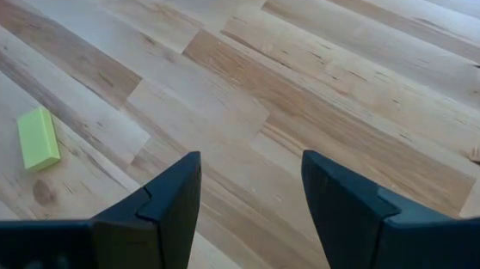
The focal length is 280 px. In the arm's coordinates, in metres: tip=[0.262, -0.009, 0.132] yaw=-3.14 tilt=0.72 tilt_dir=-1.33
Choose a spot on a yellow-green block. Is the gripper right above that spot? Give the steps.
Yellow-green block: at (36, 128)
Where the gripper would land: (274, 190)
Offset right in the image ≈ -0.240 m
Offset up in the image ≈ 0.061 m
Image right, in the arm's axes = (cos(yaw), sin(yaw)) = (cos(-3.14), sin(-3.14)) = (-1.000, -0.002)
Image up, in the arm's axes = (-sin(yaw), cos(yaw)) = (0.002, -1.000)
Move = offset right × image right + offset up × image up = -0.240 × (-1.000, -0.002) + 0.061 × (0.002, -1.000) = (0.240, -0.061) m
Goal = tip + move = (0.262, -0.009) + (0.240, -0.061) = (0.502, -0.070) m
Distance to move = √(0.240² + (-0.061)²) = 0.248 m
Lined up (within 0.02 m)? 0.248 ≥ 0.02, so no
